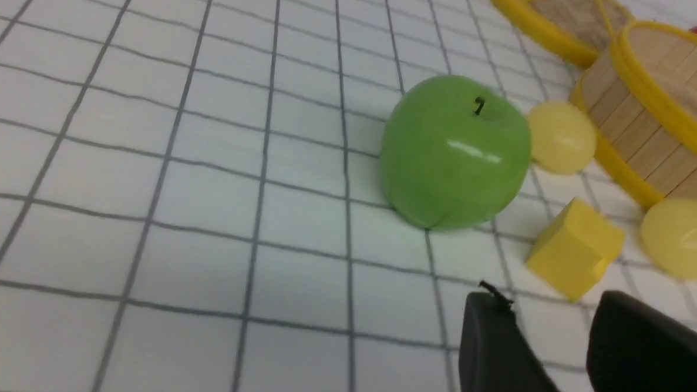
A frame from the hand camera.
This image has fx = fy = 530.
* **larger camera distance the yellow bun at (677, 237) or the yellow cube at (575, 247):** The yellow bun
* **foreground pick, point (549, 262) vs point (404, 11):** Point (549, 262)
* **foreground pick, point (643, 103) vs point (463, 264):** Point (463, 264)
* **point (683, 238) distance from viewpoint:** 34.1 cm
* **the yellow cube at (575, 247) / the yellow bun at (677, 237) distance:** 10.4 cm
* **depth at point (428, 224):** 28.2 cm
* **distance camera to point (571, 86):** 49.3 cm
